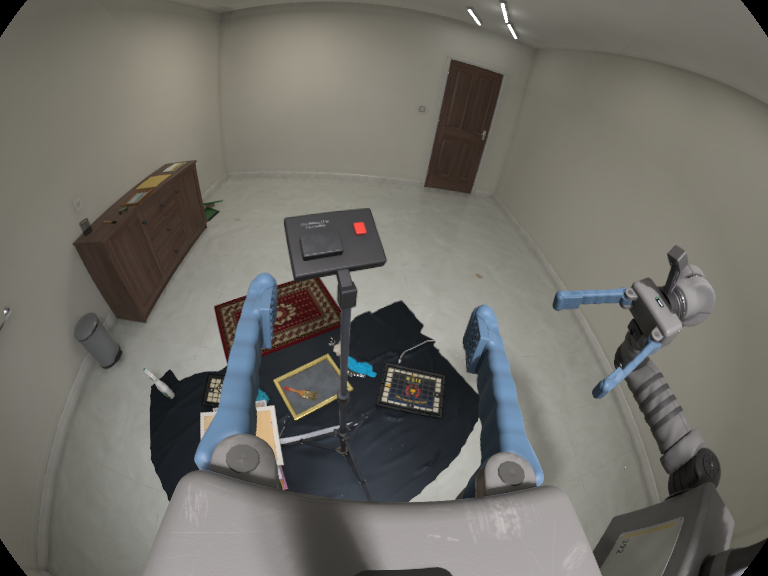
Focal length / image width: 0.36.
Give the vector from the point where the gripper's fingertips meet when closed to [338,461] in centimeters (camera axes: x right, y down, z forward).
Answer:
(-23.5, 90.5, 107.9)

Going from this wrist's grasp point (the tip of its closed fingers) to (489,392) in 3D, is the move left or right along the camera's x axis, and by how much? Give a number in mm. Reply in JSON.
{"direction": "right", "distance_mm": 53}

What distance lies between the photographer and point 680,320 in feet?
0.76

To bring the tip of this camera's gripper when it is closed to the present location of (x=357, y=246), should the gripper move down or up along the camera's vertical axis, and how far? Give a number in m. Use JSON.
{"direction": "up", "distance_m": 0.089}

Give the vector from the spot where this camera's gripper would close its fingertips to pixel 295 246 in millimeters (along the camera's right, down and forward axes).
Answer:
(-145, -86, 277)

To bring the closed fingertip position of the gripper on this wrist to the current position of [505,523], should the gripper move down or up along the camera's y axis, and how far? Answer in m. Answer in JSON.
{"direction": "down", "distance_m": 0.037}

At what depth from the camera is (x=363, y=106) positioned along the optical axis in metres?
3.11

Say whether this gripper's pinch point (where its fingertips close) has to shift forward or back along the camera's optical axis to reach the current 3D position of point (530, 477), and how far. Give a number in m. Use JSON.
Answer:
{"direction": "back", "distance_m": 0.114}

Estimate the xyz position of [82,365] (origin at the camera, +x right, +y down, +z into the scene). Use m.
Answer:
(-2.237, 0.575, 1.102)

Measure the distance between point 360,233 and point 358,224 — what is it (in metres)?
0.02

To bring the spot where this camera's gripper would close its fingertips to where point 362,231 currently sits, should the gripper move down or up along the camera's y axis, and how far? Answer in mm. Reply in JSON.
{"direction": "up", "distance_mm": 117}

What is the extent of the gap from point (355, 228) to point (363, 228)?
0.01 metres

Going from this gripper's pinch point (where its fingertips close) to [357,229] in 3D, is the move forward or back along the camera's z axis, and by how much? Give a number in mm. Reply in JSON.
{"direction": "forward", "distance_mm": 315}

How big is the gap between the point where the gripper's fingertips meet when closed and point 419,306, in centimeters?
202.1

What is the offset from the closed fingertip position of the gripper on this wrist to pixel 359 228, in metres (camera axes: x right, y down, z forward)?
(-0.038, -0.123, 0.317)

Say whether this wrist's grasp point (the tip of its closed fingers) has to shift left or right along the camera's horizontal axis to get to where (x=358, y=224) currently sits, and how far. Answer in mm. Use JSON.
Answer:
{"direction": "left", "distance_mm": 41}

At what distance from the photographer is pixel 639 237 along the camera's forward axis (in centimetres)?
154.9

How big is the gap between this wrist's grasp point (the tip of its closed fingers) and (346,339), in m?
0.39

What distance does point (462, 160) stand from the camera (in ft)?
12.21
